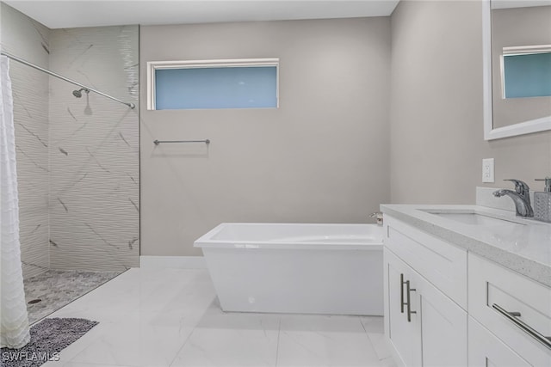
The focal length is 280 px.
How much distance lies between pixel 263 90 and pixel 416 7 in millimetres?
1636

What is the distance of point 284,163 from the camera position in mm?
3133

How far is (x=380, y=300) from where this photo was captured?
2.12m

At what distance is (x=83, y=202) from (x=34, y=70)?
59.3 inches

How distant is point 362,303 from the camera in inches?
84.0

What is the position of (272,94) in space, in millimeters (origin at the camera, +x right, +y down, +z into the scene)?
(-35, -1032, 3217)

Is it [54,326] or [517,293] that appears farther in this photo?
[54,326]

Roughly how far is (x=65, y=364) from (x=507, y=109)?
2.75 m

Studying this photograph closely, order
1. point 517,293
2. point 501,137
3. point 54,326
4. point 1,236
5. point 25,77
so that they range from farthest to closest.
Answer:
point 25,77, point 54,326, point 1,236, point 501,137, point 517,293

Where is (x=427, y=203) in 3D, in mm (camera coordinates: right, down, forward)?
(1216, 158, 2234)

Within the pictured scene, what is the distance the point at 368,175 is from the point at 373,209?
376 millimetres

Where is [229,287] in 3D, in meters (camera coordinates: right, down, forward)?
(-0.36, 0.80, 2.15)

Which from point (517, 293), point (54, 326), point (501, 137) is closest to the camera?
point (517, 293)

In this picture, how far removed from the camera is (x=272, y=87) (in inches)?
126

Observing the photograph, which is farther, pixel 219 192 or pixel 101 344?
pixel 219 192

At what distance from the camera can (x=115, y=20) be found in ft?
10.2

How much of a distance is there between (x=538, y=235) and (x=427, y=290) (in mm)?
400

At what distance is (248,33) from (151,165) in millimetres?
1861

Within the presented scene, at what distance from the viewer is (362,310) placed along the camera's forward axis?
2.14 meters

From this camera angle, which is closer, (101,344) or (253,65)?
(101,344)

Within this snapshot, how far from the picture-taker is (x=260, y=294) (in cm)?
216

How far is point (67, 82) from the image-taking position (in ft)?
10.4

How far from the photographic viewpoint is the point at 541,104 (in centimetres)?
115
